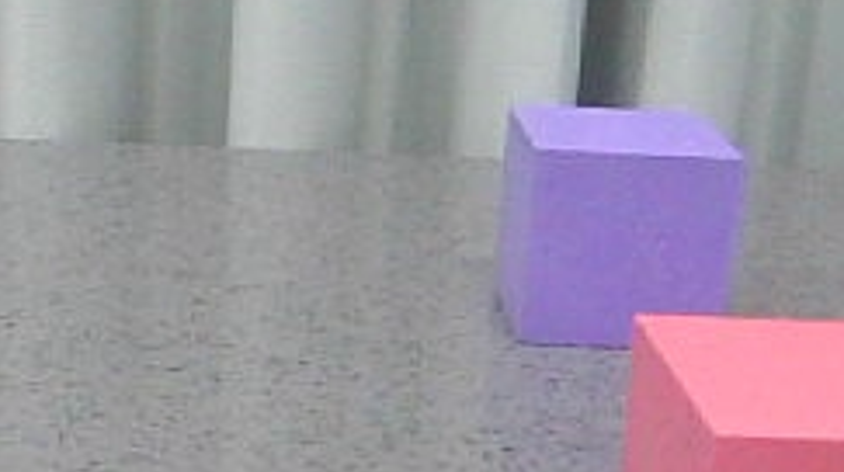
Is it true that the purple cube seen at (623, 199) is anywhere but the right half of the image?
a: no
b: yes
a
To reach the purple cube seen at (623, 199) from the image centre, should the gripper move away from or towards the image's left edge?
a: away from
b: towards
a
